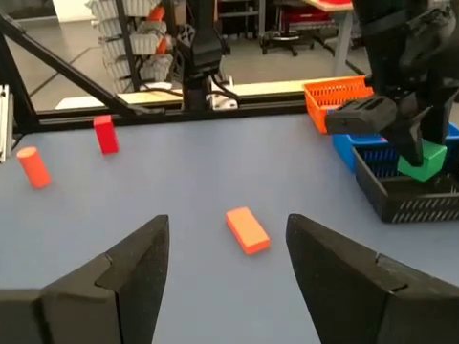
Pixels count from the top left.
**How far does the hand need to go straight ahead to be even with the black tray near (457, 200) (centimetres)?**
About 20.2 centimetres along the axis.

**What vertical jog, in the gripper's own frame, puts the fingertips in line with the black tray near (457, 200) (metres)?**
You'd move 0.086 metres down.

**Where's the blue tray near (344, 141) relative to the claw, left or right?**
For the blue tray near (344, 141), it's right.

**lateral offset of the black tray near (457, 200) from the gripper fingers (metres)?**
For the black tray near (457, 200): 0.267 metres right.

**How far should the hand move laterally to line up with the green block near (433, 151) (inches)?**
It comes to 9.3 inches right.

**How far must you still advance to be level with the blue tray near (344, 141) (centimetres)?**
That'd be 33.3 centimetres.

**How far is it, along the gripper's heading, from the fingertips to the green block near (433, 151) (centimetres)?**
Approximately 21.5 centimetres.

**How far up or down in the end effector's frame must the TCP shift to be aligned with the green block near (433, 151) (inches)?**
Go 1.4 inches down.

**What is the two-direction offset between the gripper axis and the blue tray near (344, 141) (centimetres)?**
Shift 19.9 centimetres right and 5.6 centimetres down.

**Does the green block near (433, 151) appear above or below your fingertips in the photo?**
In the photo, the green block near (433, 151) is above the fingertips.

